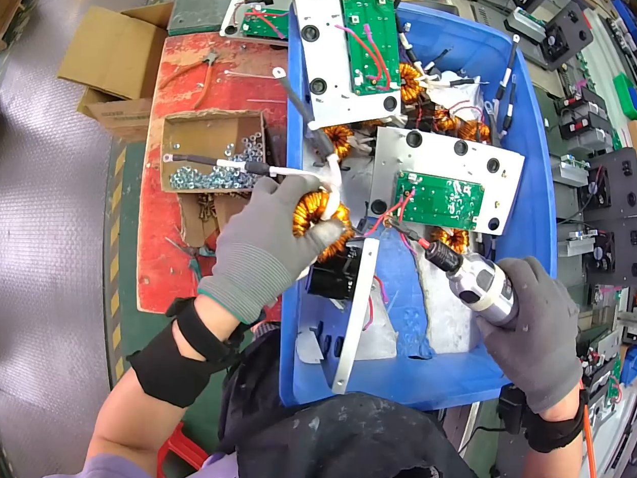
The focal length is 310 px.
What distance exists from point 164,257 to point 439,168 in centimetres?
50.4

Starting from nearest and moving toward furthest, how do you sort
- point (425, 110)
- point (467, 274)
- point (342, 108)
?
point (467, 274) → point (342, 108) → point (425, 110)

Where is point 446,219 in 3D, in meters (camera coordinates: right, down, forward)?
(0.217, -0.033, 0.491)

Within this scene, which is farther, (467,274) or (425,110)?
(425,110)

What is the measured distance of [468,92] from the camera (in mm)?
511

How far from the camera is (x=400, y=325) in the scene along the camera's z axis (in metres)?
0.56

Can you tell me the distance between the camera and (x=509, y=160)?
444 millimetres

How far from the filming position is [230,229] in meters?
0.28

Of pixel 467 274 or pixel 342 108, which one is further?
pixel 342 108

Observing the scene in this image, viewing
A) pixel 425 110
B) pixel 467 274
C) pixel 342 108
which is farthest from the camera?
pixel 425 110

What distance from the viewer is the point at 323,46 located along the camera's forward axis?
37.6 cm

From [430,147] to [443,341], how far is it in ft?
1.17

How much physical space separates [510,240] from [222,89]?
2.045 feet

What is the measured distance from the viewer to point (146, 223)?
52.1 cm

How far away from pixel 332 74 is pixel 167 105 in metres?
0.35

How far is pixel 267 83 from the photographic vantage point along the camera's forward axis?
566 mm

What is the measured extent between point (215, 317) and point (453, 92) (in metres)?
0.54

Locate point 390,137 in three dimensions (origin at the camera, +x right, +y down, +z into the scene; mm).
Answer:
(114, -156, 457)

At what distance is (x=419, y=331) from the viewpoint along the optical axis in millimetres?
560

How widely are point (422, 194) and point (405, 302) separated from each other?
0.21 metres

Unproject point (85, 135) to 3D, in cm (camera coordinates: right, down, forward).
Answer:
(-119.8, -55.8, 122.2)

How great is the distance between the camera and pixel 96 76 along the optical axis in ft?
2.17

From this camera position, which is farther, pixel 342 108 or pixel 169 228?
pixel 169 228
